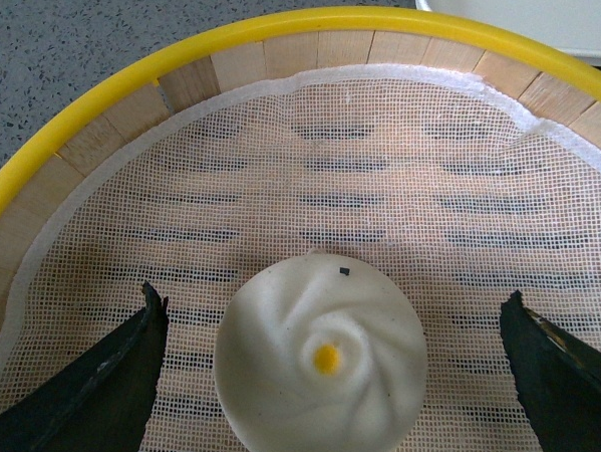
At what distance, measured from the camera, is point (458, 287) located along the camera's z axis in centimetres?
12.8

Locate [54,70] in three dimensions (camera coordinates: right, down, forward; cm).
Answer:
(-11.8, -7.5, 19.0)

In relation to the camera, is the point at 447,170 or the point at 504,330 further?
the point at 447,170

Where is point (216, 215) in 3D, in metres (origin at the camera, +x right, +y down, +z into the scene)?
(-0.028, -0.003, 0.134)

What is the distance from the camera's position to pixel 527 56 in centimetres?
11.9

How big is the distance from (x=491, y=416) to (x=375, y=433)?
0.157ft

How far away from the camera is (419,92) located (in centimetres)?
13.7

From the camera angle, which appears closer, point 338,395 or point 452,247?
point 338,395

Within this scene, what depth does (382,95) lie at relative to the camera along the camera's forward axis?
139 mm

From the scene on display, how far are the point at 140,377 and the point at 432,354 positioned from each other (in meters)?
0.084

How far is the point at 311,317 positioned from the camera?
9.3 cm

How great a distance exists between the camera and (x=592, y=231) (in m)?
0.126

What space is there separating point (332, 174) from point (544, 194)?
2.75 inches

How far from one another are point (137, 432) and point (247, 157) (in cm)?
8.9

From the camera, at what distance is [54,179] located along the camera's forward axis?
0.364ft

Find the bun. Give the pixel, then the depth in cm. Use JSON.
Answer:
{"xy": [320, 370], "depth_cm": 8.7}

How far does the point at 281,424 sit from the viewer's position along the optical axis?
87 millimetres

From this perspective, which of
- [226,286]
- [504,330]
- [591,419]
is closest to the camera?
[591,419]
